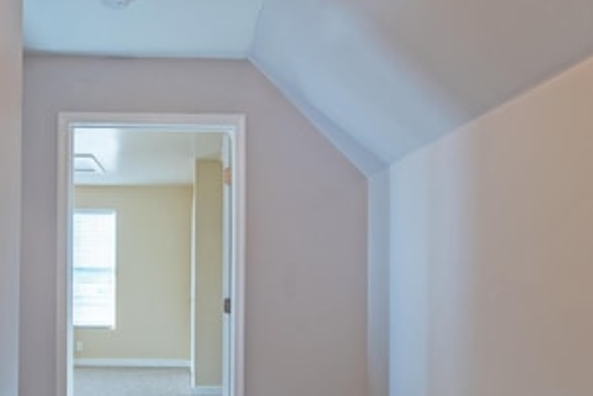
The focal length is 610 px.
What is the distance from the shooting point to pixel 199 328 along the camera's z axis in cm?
583

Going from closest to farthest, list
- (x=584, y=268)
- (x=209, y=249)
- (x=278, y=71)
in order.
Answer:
(x=584, y=268) < (x=278, y=71) < (x=209, y=249)

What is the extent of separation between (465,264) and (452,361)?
0.36 meters

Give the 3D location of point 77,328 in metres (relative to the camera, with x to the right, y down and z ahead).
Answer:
(-2.74, 1.62, 7.15)

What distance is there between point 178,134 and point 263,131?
1673 millimetres

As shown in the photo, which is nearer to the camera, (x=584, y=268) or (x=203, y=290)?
(x=584, y=268)

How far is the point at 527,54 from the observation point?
168 cm

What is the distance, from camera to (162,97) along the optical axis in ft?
10.2

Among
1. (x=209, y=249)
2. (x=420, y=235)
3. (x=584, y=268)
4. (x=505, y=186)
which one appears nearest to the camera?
(x=584, y=268)

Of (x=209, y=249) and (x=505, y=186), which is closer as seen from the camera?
(x=505, y=186)

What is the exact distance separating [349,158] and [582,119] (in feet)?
5.49

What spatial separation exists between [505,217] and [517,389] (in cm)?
50

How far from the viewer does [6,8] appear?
6.39ft

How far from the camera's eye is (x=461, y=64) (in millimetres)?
1915

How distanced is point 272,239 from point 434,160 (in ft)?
3.20

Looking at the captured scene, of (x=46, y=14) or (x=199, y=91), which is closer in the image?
(x=46, y=14)

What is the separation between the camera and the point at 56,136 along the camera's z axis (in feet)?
9.73

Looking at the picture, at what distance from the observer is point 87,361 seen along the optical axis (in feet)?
23.2

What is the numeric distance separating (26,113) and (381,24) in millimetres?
1842

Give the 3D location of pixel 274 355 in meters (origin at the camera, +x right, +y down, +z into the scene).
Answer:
(-0.12, 0.81, 3.02)

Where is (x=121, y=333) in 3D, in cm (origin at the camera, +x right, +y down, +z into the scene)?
(-220, 170, 724)

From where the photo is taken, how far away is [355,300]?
313 centimetres

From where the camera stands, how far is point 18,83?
2.04 m
